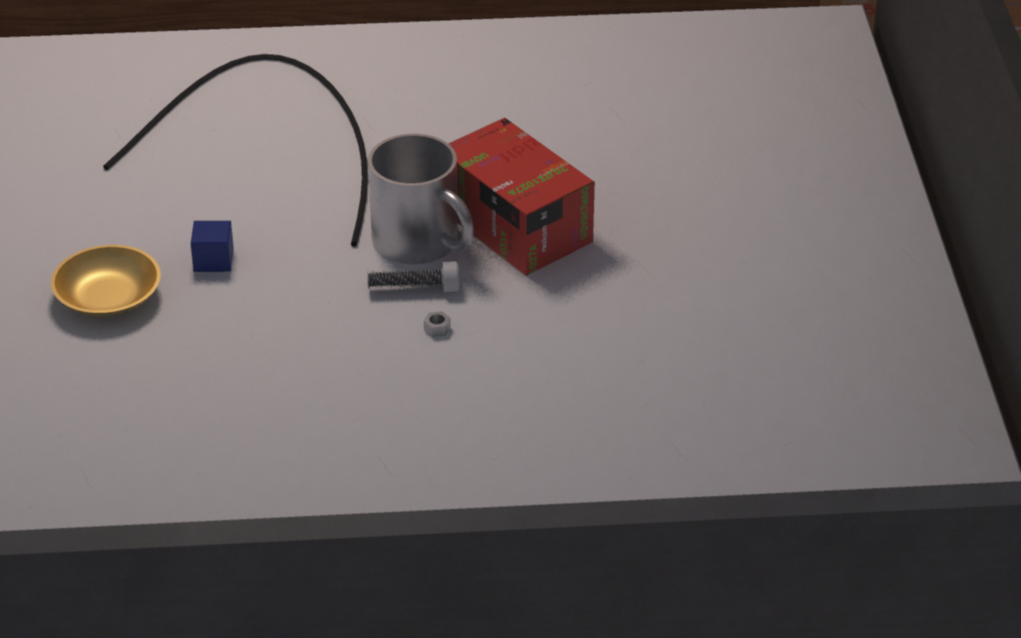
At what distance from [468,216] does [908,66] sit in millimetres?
495

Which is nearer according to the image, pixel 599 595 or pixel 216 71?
pixel 599 595

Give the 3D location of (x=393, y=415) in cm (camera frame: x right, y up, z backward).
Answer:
(-9.1, -7.6, -188.7)

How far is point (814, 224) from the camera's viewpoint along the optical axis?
207.6 cm

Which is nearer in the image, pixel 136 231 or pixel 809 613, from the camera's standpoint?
pixel 809 613

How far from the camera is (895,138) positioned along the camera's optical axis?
2174 millimetres

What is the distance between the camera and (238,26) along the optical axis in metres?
2.590

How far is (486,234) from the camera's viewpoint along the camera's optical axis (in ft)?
6.709

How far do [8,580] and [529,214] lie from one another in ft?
2.238

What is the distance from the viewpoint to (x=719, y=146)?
2165mm

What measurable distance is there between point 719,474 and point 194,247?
488mm

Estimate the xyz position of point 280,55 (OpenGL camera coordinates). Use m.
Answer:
(-0.216, 0.247, -2.267)

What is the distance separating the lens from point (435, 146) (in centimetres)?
203.5

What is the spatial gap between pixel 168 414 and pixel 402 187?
0.892 feet

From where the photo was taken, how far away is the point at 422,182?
2.065m

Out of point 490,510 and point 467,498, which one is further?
point 467,498

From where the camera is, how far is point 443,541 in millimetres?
1429

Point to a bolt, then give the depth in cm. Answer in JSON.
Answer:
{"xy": [419, 277], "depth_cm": 199.4}

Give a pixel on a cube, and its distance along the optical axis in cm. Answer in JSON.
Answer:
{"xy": [212, 246], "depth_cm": 200.7}
